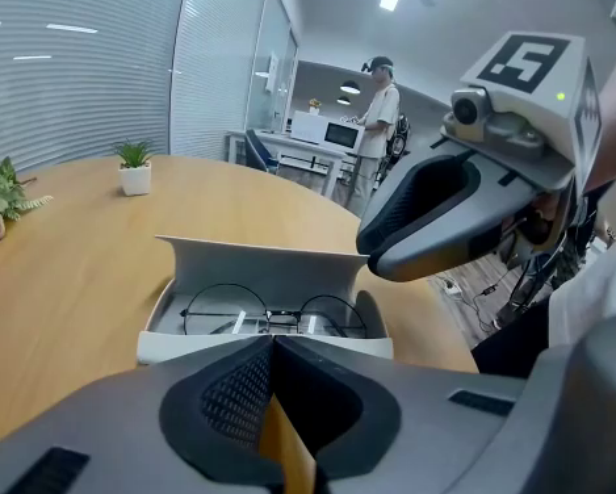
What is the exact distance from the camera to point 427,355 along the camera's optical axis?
0.16 meters

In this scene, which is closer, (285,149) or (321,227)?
(321,227)

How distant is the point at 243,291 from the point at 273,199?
0.818ft

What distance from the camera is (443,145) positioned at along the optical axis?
0.14 metres

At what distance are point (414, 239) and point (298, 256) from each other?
0.08 meters

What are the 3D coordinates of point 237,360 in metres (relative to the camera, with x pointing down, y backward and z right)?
(0.051, -0.076, -0.029)

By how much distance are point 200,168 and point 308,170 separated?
363.4 cm

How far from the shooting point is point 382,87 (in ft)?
4.70

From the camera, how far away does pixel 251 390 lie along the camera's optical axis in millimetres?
79

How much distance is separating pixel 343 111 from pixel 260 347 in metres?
4.89

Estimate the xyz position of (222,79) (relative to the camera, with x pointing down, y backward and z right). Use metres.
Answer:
(-1.313, -1.149, -0.606)

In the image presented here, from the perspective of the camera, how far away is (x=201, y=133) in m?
1.15

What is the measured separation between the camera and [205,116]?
1.13m

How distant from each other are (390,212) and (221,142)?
1.79 meters

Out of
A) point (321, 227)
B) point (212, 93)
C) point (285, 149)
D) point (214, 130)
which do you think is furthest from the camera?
point (285, 149)

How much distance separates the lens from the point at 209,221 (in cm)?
24.2

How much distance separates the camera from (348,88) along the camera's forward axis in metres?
3.54

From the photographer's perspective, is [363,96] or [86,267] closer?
[86,267]

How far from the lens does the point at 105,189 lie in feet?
0.76

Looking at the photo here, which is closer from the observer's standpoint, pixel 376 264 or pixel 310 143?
pixel 376 264

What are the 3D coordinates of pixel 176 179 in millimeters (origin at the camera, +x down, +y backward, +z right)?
(-144, -342, -270)

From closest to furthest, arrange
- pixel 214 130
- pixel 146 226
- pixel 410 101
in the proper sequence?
pixel 146 226
pixel 214 130
pixel 410 101

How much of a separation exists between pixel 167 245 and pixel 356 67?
4.62 m
